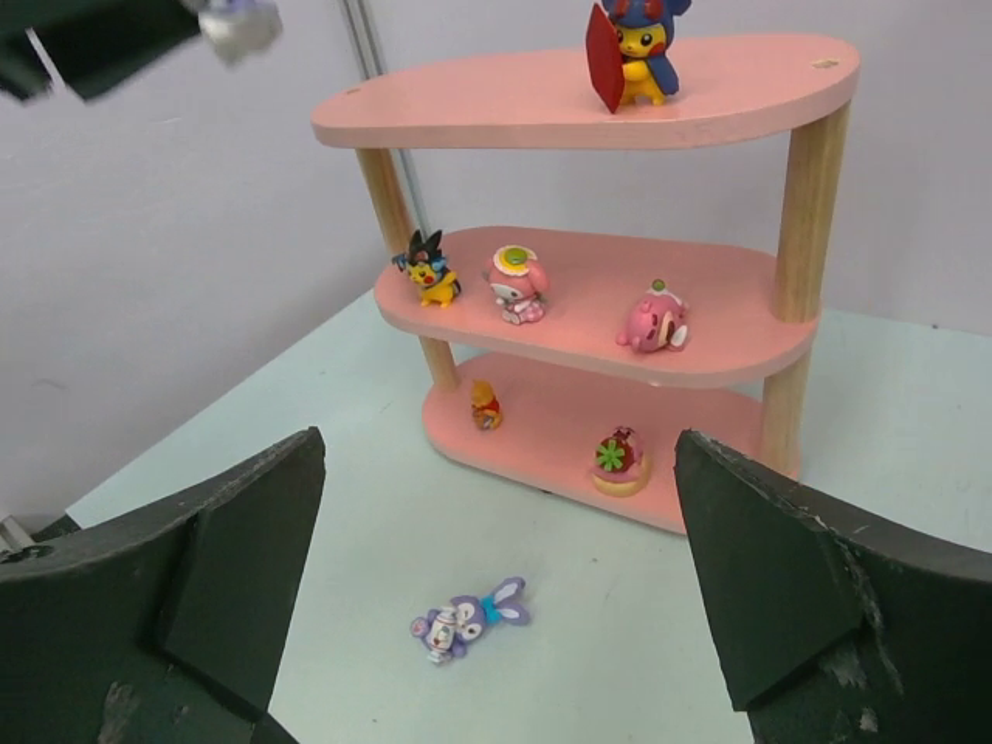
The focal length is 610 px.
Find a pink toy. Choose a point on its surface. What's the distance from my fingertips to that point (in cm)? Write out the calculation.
Where the fingertips would meet: pixel (498, 445), depth: about 14.9 cm
Pink toy: pixel (656, 326), depth: about 40.3 cm
Forward = object depth - fingertip depth = 40.3 - 14.9 = 25.4 cm
Right of the fingertips: about 10.3 cm
Down from the fingertips: about -5.0 cm
Total distance = sqrt(forward^2 + right^2 + down^2) = sqrt(25.4^2 + 10.3^2 + (-5.0)^2) = 27.9 cm
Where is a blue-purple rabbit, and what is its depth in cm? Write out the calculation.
Position in the image: (476, 616)
Opposite edges: (424, 644), (518, 596)
Span in the image = sqrt((518 - 424)^2 + (644 - 596)^2) = 106 px
Actual span: about 8.3 cm
Depth = focal length * actual span / span in the image = 610 * 8.3 / 106 = 47.8 cm
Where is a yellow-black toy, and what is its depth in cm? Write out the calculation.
Position in the image: (425, 264)
Opposite edges: (413, 236), (436, 302)
Span in the image = sqrt((436 - 413)^2 + (302 - 236)^2) = 70 px
Actual span: about 5.8 cm
Depth = focal length * actual span / span in the image = 610 * 5.8 / 70 = 50.5 cm
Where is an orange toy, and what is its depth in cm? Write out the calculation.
Position in the image: (487, 414)
Opposite edges: (483, 382), (489, 430)
Span in the image = sqrt((489 - 483)^2 + (430 - 382)^2) = 48 px
Actual span: about 5.0 cm
Depth = focal length * actual span / span in the image = 610 * 5.0 / 48 = 63.5 cm
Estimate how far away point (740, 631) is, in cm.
11.0
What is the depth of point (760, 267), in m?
0.478
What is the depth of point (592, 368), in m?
0.442
